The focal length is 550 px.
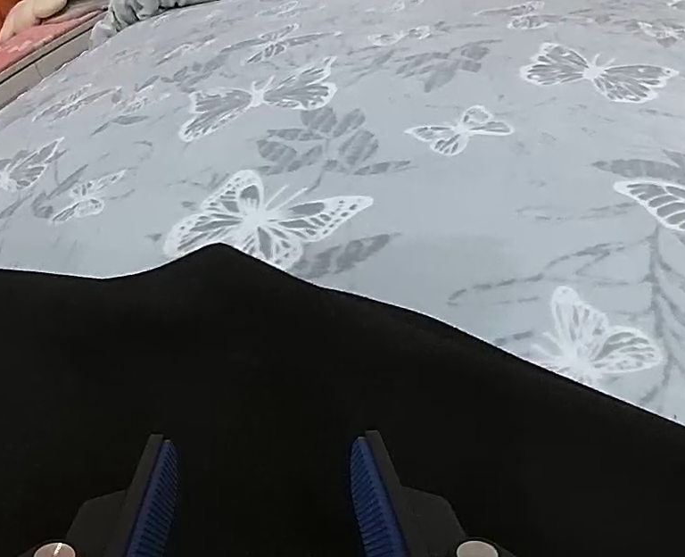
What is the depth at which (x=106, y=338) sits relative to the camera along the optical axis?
0.742 ft

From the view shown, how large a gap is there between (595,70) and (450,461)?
37.9 cm

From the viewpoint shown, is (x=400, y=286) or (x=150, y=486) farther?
(x=400, y=286)

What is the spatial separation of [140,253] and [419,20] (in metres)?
0.442

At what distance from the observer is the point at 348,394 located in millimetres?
186

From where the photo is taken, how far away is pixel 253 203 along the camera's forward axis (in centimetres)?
33.4

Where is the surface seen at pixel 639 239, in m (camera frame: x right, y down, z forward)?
(0.146, -0.021, 0.243)

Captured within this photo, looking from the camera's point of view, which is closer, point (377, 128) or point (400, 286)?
point (400, 286)

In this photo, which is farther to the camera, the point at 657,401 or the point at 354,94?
the point at 354,94

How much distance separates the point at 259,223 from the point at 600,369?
201mm

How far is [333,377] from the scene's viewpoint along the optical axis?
0.193m

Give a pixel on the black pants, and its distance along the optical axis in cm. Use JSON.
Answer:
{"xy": [260, 376], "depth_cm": 19.8}

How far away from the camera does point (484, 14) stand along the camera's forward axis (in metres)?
0.579

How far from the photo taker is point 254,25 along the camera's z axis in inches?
28.64

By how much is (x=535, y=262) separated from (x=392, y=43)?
37.0 centimetres

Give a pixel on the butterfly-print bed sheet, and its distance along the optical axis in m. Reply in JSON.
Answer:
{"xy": [528, 144], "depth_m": 0.327}

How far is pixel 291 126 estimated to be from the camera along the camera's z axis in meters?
0.413

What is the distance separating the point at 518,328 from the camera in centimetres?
21.7

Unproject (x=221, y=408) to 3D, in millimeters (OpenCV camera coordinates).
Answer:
(-43, 46, 190)
